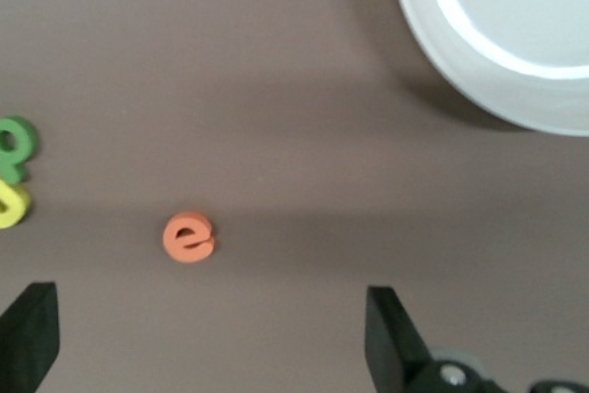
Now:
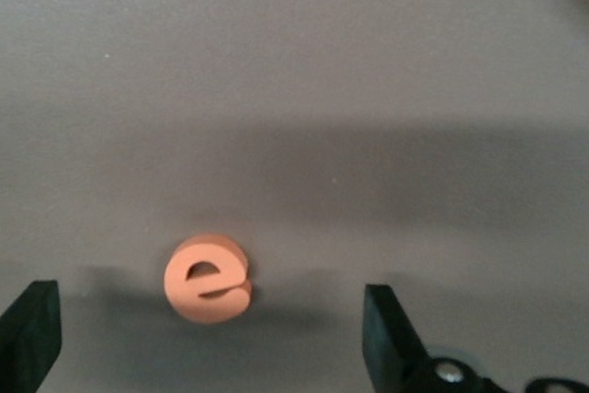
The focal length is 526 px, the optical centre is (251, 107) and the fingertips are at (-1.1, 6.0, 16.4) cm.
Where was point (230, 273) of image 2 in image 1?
[201, 233]
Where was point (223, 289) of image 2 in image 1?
[197, 242]
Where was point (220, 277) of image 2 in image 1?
[195, 236]
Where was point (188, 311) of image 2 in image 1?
[178, 256]
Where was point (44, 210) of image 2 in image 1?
[89, 200]
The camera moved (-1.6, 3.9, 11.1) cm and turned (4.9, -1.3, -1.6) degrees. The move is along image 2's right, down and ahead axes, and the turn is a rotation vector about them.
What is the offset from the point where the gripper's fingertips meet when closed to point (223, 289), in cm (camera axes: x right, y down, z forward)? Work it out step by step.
Match in image 1: (197, 242)
Lens distortion: small
Without the rotation = (197, 242) rotated by (-4.9, 1.3, 1.6) degrees = (203, 289)
Disparity in x = 203 - 223 = -20 px
Pixels from centre = 203 - 251 = -48 px
Depth = (focal length · move right - pixels from centre · move ahead) / disparity = (526 · (-1.6) - (-48) · 11.1) / (-20) = (-841.6 - (-532.8)) / (-20) = -308.8 / (-20) = 15.4 cm
Right of the camera = (x - centre x) · depth / focal length = (223 - 251) · 15.4 / 526 = -0.8 cm
Down from the camera = (y - centre y) · depth / focal length = (289 - 107) · 15.4 / 526 = 5.3 cm
From the fingertips = (right, down, depth) - fingertips = (-0.8, 5.3, 15.4) - (-1.1, 6.0, 16.4) = (0.3, -0.7, -1.0) cm
If I closed now, would that point be between the fingertips? yes
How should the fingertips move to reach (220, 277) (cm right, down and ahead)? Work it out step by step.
Match in image 1: (195, 236)
Lens distortion: small
Without the rotation = (195, 236) rotated by (-4.9, 1.3, 1.6) degrees = (202, 283)
Disparity in x = 202 - 220 = -18 px
Pixels from centre = 202 - 251 = -49 px
Depth = (focal length · move right - pixels from centre · move ahead) / disparity = (526 · (-1.6) - (-49) · 11.1) / (-18) = (-841.6 - (-543.9)) / (-18) = -297.7 / (-18) = 16.5 cm
Right of the camera = (x - centre x) · depth / focal length = (220 - 251) · 16.5 / 526 = -1.0 cm
Down from the camera = (y - centre y) · depth / focal length = (277 - 107) · 16.5 / 526 = 5.3 cm
From the fingertips = (right, down, depth) - fingertips = (-1.0, 5.3, 16.5) - (-1.1, 6.0, 16.4) = (0.1, -0.7, 0.1) cm
If I closed now, would that point be between the fingertips? yes
